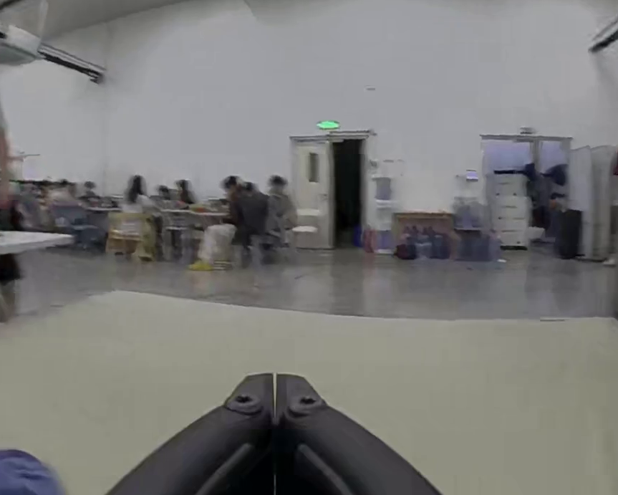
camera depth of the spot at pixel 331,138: 718.3 cm
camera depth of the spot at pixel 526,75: 634.1 cm
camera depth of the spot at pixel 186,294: 383.7 cm
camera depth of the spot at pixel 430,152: 687.4 cm
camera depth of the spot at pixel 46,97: 845.6 cm
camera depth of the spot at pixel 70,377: 78.7 cm
